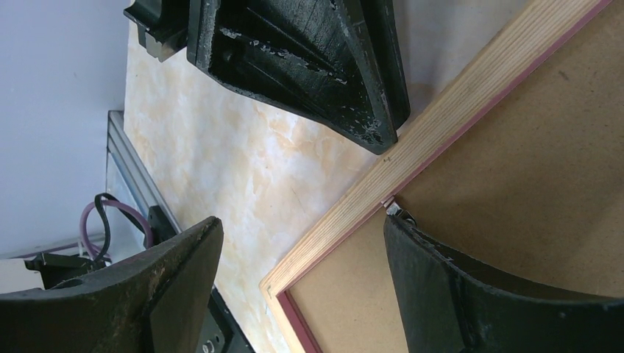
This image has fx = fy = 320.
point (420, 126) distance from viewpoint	124 mm.
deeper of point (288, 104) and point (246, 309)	Point (246, 309).
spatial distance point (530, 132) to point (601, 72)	24 mm.
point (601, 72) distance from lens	94 mm.
